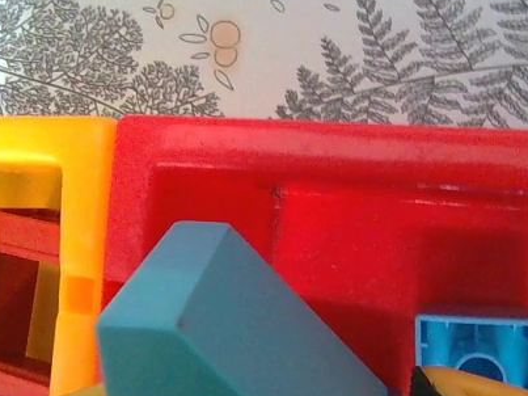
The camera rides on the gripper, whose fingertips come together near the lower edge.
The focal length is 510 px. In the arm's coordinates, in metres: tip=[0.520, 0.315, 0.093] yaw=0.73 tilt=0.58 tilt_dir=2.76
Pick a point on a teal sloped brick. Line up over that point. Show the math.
Teal sloped brick: pixel (220, 344)
Spot straight below the gripper: (289, 392)
Error right in the picture ≈ 0.000 m
Error up in the picture ≈ 0.015 m
Picture right, in the arm's axes = (cos(yaw), sin(yaw)) = (cos(0.73), sin(0.73)) = (0.745, 0.667)
Picture up, in the arm's axes = (-sin(yaw), cos(yaw)) = (-0.667, 0.745)
Move = error right * picture right + error up * picture up = 0.000 * (0.745, 0.667) + 0.015 * (-0.667, 0.745) = (-0.010, 0.011) m
Target = tip + move = (0.520, 0.315) + (-0.010, 0.011) = (0.510, 0.326) m
Distance to move = sqrt((-0.010)^2 + 0.011^2) = 0.015 m
Lined up already (within 0.02 m)? 0.015 < 0.02, so yes
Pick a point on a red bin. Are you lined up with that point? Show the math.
Red bin: pixel (409, 165)
Spot straight below the gripper: (289, 392)
Error right in the picture ≈ 0.023 m
Error up in the picture ≈ 0.040 m
Picture right, in the arm's axes = (cos(yaw), sin(yaw)) = (cos(0.73), sin(0.73)) = (0.745, 0.667)
Picture up, in the arm's axes = (-sin(yaw), cos(yaw)) = (-0.667, 0.745)
Move = error right * picture right + error up * picture up = 0.023 * (0.745, 0.667) + 0.040 * (-0.667, 0.745) = (-0.010, 0.045) m
Target = tip + move = (0.520, 0.315) + (-0.010, 0.045) = (0.510, 0.360) m
Distance to move = sqrt((-0.010)^2 + 0.045^2) = 0.046 m
Lined up (within 0.02 m)? 0.046 >= 0.02, so no
